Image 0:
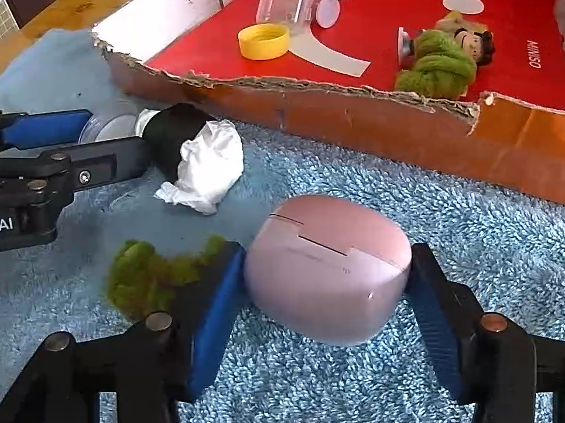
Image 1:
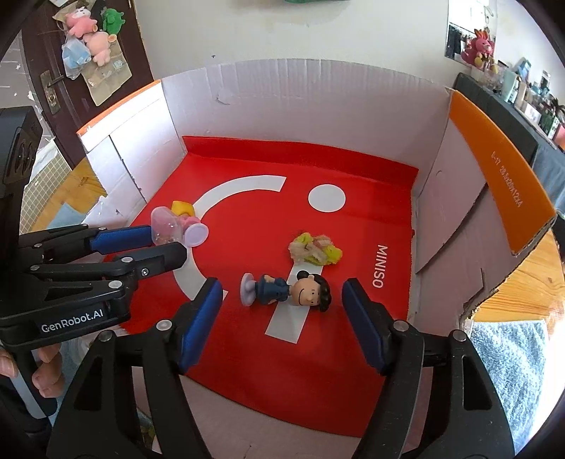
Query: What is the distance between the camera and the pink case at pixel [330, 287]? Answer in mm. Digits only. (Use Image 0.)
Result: 96
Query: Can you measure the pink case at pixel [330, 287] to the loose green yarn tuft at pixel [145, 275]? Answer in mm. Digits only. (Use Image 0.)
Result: 67
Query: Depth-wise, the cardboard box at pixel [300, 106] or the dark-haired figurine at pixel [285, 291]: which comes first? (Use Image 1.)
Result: dark-haired figurine
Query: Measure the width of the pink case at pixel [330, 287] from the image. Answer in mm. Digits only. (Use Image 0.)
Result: 48
